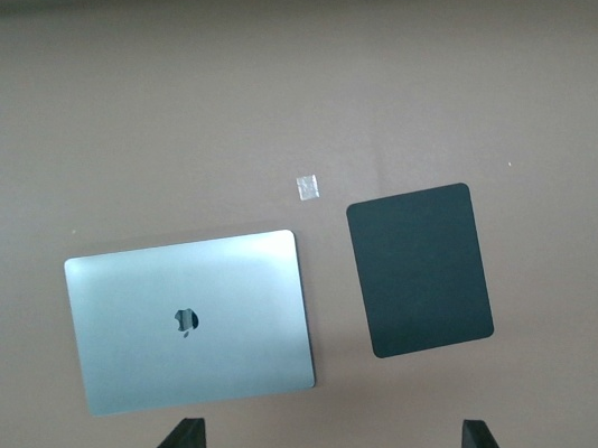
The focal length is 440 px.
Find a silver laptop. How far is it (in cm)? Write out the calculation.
Position in the image: (197, 322)
Endpoints: (76, 338), (304, 308)
Size in pixels = √((304 − 76)² + (338 − 308)²) = 230 px
Physical size ≈ 30.5 cm
Distance from the camera = focal length × physical size / size in pixels = 440 × 30.5 / 230 = 58.3 cm
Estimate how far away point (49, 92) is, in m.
0.561
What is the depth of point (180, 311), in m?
0.567
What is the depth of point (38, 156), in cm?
56.5
